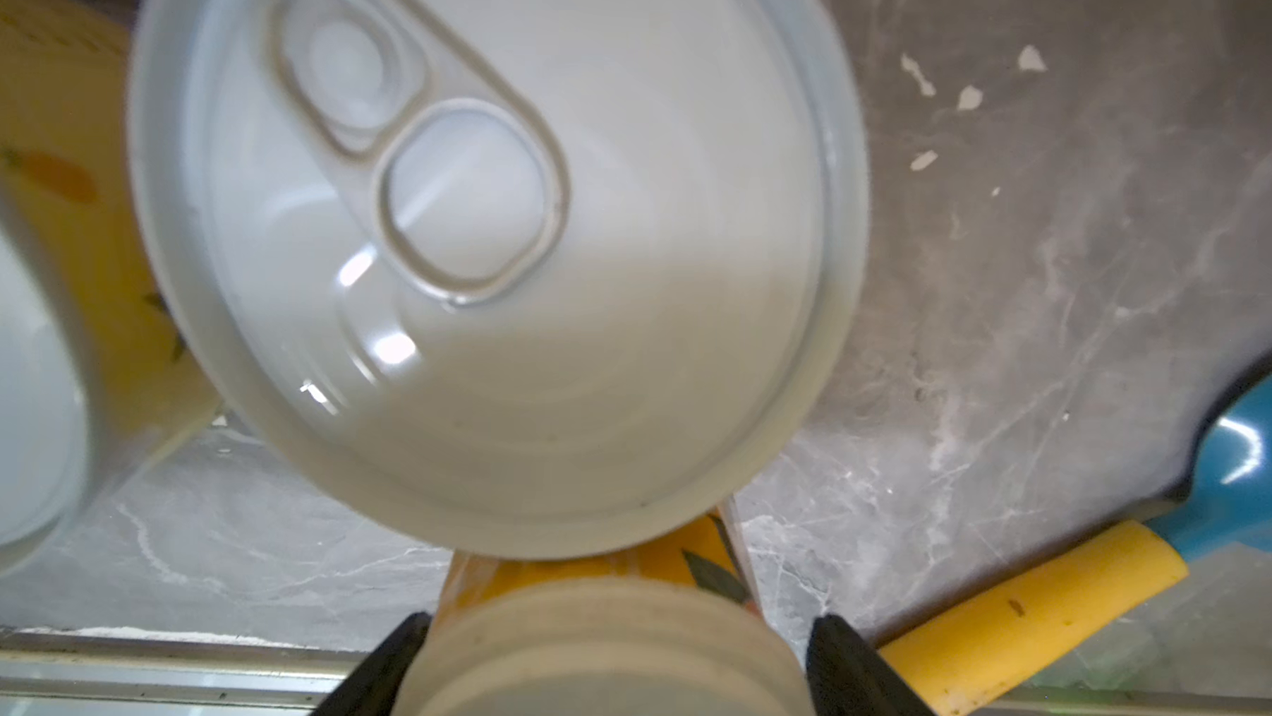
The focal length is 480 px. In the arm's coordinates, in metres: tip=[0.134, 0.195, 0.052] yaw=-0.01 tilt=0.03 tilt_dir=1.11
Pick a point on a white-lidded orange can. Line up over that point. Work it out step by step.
White-lidded orange can: pixel (602, 692)
Where the gripper would land: (619, 476)
Offset right in the image ≈ -0.003 m
Offset up in the image ≈ 0.026 m, after correcting for the viewing angle (in raw pixels, the point is below the landing spot)
Image right, in the arm's axes = (cos(yaw), sin(yaw)) = (cos(-0.01), sin(-0.01)) = (1.000, -0.010)
Image up, in the arm's axes = (-sin(yaw), cos(yaw)) = (0.010, 1.000)
Move = offset right × image right + offset up × image up = -0.003 × (1.000, -0.010) + 0.026 × (0.010, 1.000) = (-0.003, 0.026) m
Target = tip + move = (0.134, 0.195) + (-0.003, 0.026) = (0.131, 0.221) m
Distance to move = √((-0.003)² + 0.026²) = 0.026 m
Lined up before moving (within 0.02 m)? 0.026 ≥ 0.02, so no
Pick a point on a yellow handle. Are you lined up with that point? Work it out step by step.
Yellow handle: pixel (1025, 604)
Where the gripper would land: (619, 476)
Offset right in the image ≈ 0.126 m
Offset up in the image ≈ -0.039 m
Image right, in the arm's axes = (cos(yaw), sin(yaw)) = (cos(-0.01), sin(-0.01)) = (1.000, -0.010)
Image up, in the arm's axes = (-sin(yaw), cos(yaw)) = (0.010, 1.000)
Move = offset right × image right + offset up × image up = 0.126 × (1.000, -0.010) + (-0.039) × (0.010, 1.000) = (0.126, -0.040) m
Target = tip + move = (0.134, 0.195) + (0.126, -0.040) = (0.260, 0.155) m
Distance to move = √(0.126² + (-0.040)²) = 0.132 m
Lined up (within 0.02 m)? 0.132 ≥ 0.02, so no
